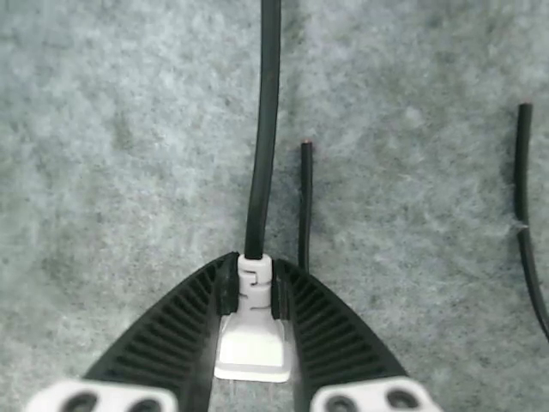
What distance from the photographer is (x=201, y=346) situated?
0.089 m

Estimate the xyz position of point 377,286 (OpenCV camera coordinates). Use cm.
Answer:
(3.8, 3.0, 13.7)

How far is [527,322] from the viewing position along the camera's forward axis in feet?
0.460

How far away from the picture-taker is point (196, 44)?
4.71 inches

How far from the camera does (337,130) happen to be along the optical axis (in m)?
0.126

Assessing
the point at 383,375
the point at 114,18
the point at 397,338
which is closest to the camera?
the point at 383,375

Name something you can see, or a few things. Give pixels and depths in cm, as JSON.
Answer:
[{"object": "white two-prong plug", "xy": [253, 339], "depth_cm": 12.6}]

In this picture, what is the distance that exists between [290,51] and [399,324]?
0.101 meters

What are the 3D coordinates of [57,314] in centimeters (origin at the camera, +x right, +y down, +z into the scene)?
(-7.4, 3.9, 13.6)

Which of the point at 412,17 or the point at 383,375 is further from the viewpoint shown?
the point at 412,17

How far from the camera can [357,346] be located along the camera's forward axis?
0.089 metres

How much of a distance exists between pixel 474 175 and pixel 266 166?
0.071 meters

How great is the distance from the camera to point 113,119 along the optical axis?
0.123m

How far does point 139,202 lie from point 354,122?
0.247ft

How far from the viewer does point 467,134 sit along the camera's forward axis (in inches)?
4.99

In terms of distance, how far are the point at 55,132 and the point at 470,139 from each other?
13.3cm

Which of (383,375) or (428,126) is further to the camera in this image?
(428,126)

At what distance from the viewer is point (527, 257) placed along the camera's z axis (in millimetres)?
134
